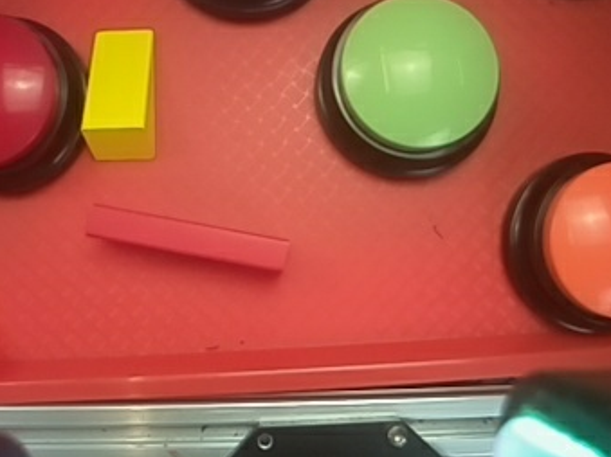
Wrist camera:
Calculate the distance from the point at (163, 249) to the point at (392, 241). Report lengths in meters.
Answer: about 0.109 m
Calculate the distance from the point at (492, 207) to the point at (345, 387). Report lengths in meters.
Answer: about 0.114 m
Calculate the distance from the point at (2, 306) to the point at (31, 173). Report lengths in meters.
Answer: about 0.067 m
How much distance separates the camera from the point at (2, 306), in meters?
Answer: about 0.280 m
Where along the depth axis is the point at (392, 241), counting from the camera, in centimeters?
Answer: about 29.1 cm
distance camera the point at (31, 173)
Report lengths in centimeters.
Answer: about 27.3 cm
